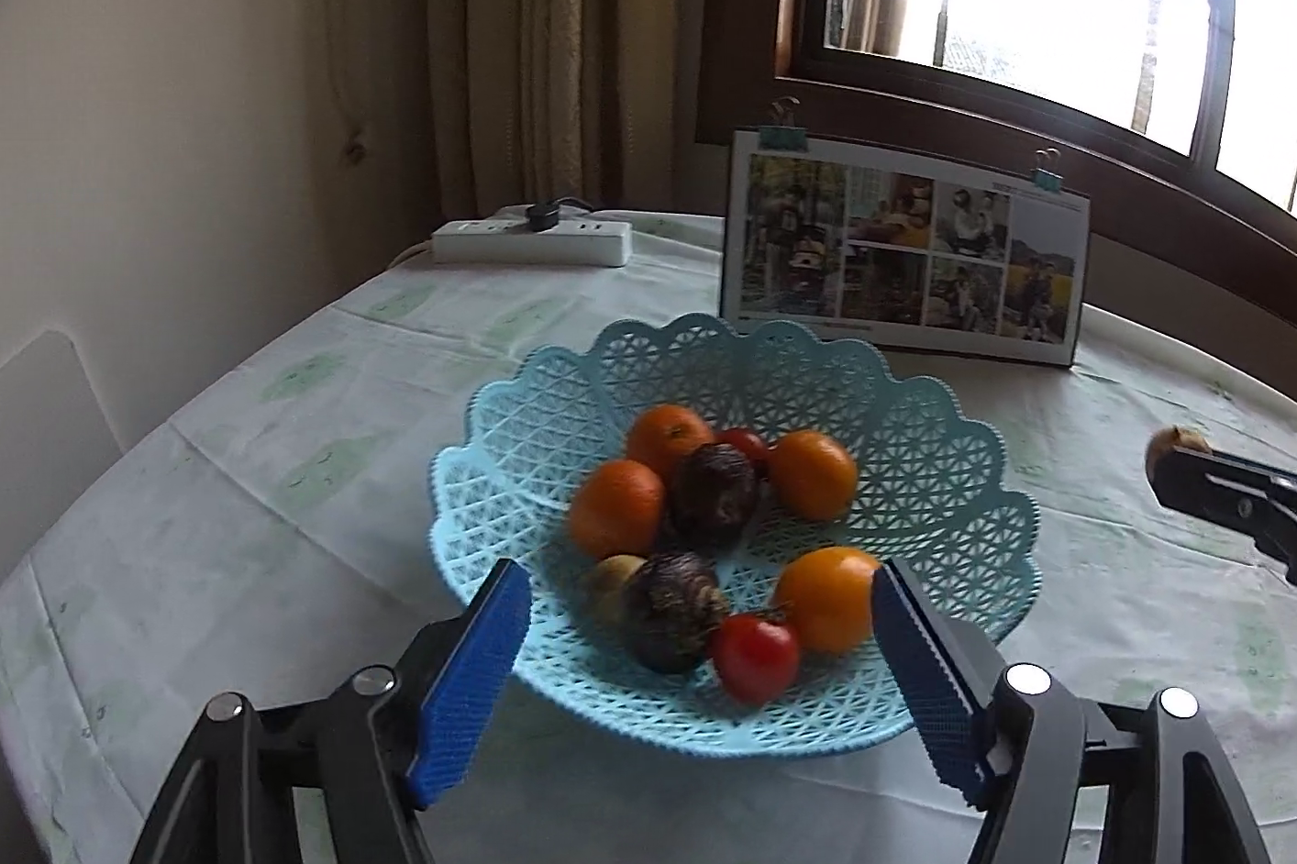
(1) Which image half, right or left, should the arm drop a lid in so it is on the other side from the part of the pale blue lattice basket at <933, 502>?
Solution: left
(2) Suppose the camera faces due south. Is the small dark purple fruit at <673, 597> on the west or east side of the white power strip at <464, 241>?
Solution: west
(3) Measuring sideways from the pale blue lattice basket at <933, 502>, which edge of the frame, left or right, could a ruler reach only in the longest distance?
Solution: left
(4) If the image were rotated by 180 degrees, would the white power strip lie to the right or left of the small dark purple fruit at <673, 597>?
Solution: right
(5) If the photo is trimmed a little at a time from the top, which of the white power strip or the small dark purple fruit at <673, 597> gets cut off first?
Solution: the white power strip
